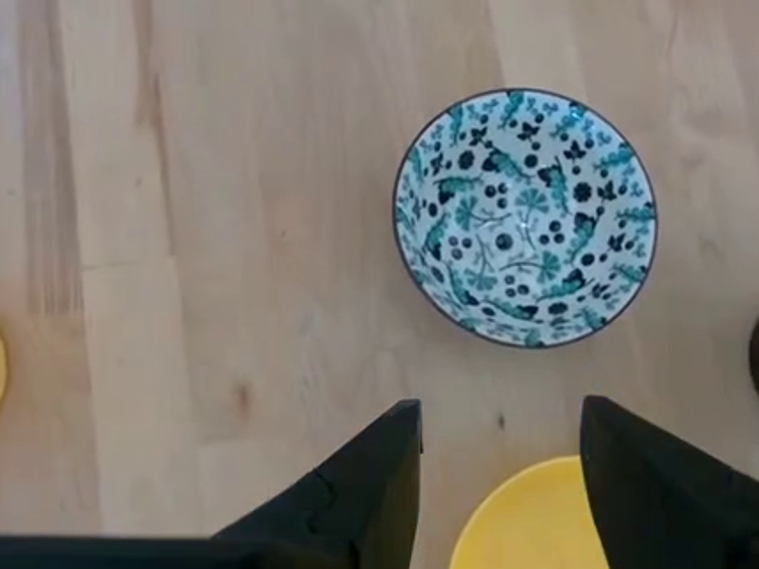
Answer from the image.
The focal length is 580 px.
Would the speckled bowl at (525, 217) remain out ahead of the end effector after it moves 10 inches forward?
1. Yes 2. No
2
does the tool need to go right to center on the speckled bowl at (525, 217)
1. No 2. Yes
2
